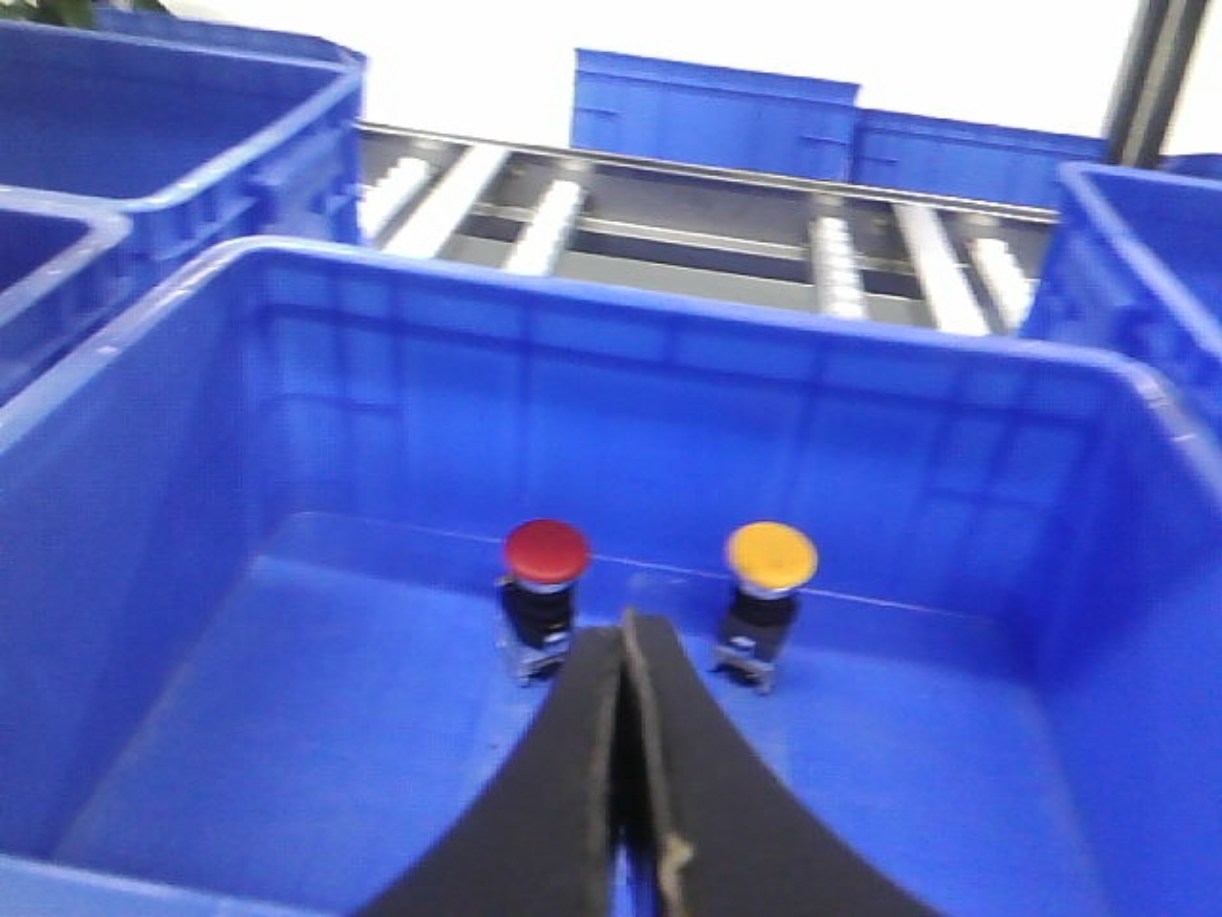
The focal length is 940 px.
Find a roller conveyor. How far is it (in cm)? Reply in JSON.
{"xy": [799, 253], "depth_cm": 109.8}
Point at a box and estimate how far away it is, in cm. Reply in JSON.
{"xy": [273, 476], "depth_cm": 49.8}
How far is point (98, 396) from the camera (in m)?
0.344
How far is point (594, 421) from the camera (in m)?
0.470
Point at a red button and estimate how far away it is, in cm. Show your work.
Position in the image: (545, 549)
Edge pixels: (505, 552), (589, 552)
Span in pixels = 589 - 505 = 84 px
Actual span ≈ 3.7 cm
Distance = focal length * actual span / span in pixels = 940 * 3.7 / 84 = 41.4 cm
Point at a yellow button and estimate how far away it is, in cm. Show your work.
Position in the image: (770, 554)
Edge pixels: (728, 555), (816, 555)
Span in pixels = 816 - 728 = 88 px
Actual span ≈ 3.9 cm
Distance = focal length * actual span / span in pixels = 940 * 3.9 / 88 = 41.7 cm
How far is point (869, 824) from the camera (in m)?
0.403
